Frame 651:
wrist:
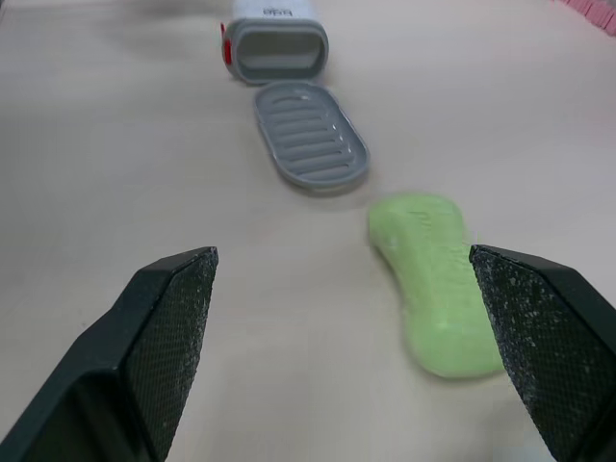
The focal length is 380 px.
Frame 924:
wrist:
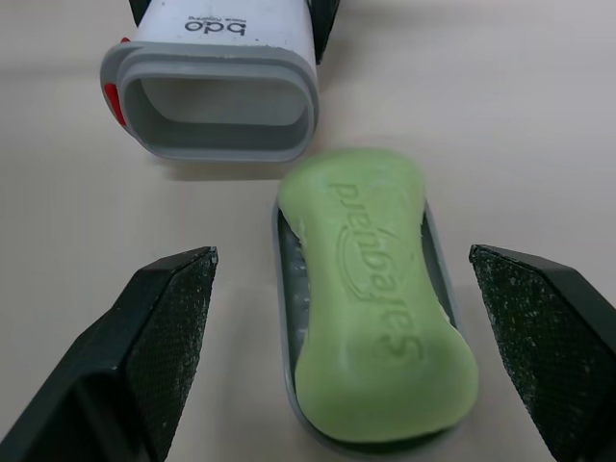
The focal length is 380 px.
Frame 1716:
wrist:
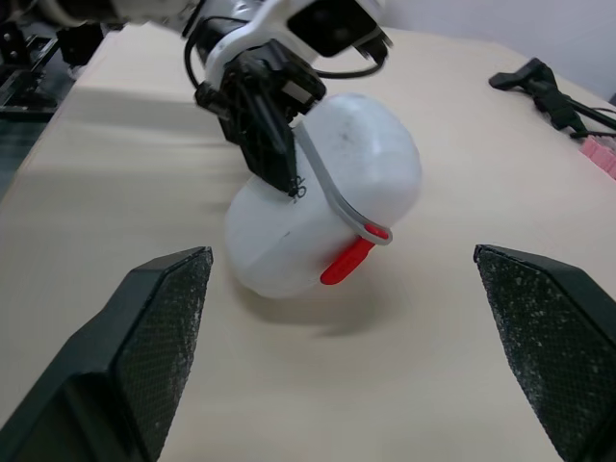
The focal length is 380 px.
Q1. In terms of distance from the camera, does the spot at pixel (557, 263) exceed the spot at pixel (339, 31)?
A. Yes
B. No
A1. B

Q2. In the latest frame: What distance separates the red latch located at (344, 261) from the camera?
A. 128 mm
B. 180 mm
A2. B

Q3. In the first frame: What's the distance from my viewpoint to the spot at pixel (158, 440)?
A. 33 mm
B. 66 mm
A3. B

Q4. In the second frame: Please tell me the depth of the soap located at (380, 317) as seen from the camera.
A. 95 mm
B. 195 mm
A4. A

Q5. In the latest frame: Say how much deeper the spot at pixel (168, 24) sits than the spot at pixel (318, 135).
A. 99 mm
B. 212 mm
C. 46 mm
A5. A

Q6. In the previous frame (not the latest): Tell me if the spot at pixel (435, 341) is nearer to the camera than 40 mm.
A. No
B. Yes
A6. A

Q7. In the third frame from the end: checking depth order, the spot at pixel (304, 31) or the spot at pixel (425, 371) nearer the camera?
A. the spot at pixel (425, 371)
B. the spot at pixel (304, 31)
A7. A

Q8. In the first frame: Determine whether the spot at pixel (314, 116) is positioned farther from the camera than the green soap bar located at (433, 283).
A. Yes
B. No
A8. A

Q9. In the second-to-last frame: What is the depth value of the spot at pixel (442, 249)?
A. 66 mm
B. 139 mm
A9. B

